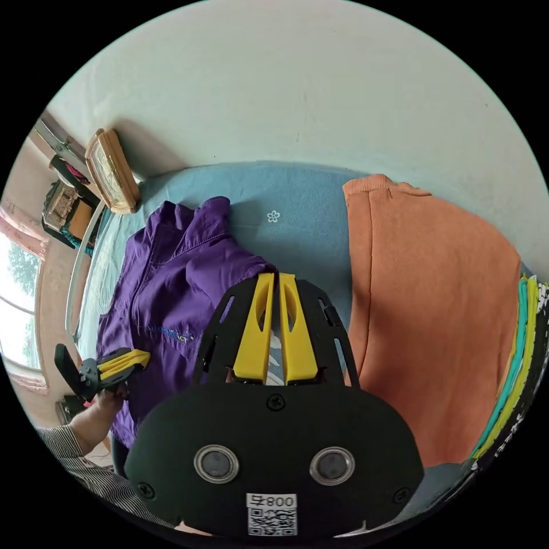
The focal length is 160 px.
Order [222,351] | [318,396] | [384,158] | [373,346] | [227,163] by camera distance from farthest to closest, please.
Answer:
[227,163] → [384,158] → [373,346] → [222,351] → [318,396]

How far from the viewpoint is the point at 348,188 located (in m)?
0.250

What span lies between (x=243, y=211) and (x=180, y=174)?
1.233 ft

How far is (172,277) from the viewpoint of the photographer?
10.80 inches

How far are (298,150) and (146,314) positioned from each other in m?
0.505

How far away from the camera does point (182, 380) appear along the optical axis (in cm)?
26.4

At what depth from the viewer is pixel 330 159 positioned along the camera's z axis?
0.967 ft

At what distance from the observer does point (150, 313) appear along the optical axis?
27.0 cm

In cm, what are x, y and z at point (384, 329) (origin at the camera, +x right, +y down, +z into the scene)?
(13.5, 6.1, 16.7)

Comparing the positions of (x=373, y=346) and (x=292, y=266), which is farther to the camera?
(x=292, y=266)

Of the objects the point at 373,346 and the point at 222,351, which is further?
the point at 373,346

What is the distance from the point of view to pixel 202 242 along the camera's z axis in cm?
28.1

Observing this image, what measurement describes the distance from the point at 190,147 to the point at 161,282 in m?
0.426

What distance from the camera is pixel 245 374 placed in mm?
59

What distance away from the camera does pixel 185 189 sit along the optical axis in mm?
409

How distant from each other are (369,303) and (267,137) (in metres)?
0.405

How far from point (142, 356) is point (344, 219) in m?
0.525

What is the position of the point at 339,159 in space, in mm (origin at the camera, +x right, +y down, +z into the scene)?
(145, -274, 286)

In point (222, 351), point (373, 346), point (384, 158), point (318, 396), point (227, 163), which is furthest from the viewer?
point (227, 163)

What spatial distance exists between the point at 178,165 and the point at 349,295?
2.266 ft

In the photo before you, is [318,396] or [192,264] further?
[192,264]

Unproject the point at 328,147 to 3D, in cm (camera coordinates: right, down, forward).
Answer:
(11.6, -29.1, 26.8)

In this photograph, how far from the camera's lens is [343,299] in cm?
24.0
